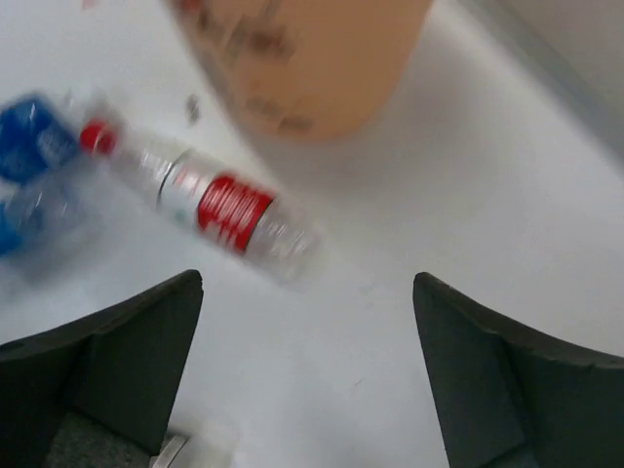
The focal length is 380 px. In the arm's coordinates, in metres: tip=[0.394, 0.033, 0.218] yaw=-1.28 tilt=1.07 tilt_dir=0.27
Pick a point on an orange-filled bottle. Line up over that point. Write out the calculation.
Orange-filled bottle: pixel (302, 68)
Spot straight below the gripper: (307, 296)
Offset right in the image ≈ -0.005 m
Offset up in the image ≈ 0.148 m
Image right, in the arm's axes = (cos(yaw), sin(yaw)) = (cos(-1.28), sin(-1.28)) = (0.287, -0.958)
Image up, in the arm's axes = (-sin(yaw), cos(yaw)) = (0.958, 0.287)
Move = offset right × image right + offset up × image up = -0.005 × (0.287, -0.958) + 0.148 × (0.958, 0.287) = (0.140, 0.047) m
New position = tip + move = (0.394, 0.033) + (0.140, 0.047) = (0.534, 0.080) m
Distance to move = √(0.140² + 0.047²) = 0.148 m
Lined up before moving (within 0.02 m)? 0.148 ≥ 0.02, so no
